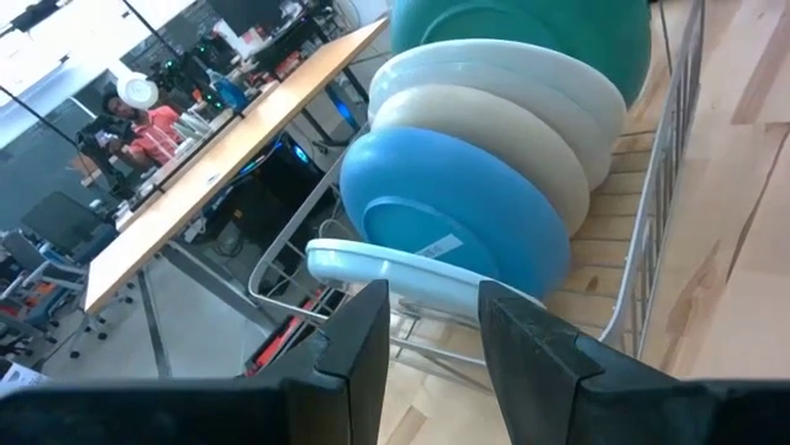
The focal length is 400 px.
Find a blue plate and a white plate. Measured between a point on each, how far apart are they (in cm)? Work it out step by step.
Blue plate: pixel (440, 204), depth ≈ 25.1 cm
White plate: pixel (453, 110), depth ≈ 27.3 cm
Difference in the image plane ≈ 6.6 cm
Depth difference = 27.3 − 25.1 = 2.2 cm
Total distance = √(difference in the image plane² + depth difference²) = √(6.6² + 2.2²) = 7.0 cm
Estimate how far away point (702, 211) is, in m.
0.320
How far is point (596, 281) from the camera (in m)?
0.332
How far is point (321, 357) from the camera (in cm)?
6.4
